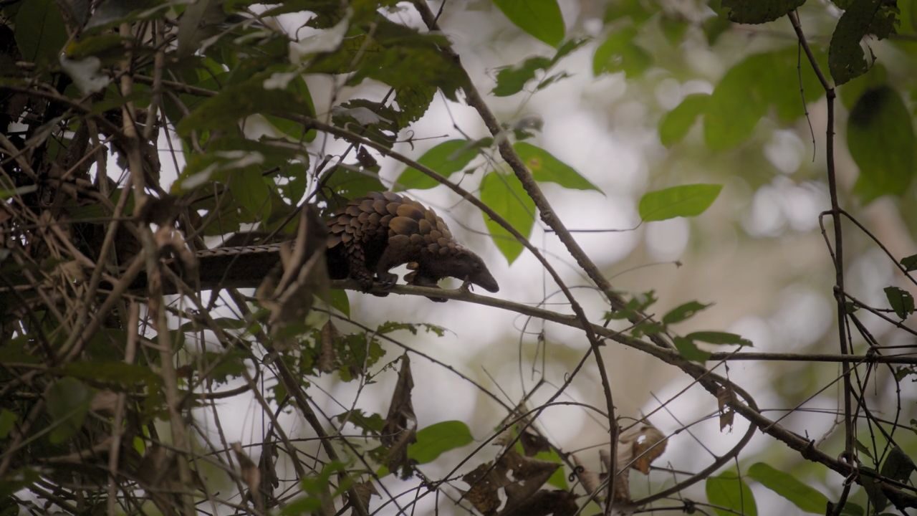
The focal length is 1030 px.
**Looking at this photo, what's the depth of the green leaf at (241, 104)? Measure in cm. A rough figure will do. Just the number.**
143

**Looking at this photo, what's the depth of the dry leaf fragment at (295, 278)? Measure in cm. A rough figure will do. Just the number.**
145

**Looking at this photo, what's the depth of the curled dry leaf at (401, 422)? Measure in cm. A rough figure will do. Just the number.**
183

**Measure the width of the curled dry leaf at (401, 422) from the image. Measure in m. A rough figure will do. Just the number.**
0.06

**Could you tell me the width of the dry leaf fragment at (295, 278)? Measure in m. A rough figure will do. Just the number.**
0.08

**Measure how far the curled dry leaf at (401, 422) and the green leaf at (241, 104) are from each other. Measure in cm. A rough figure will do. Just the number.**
68

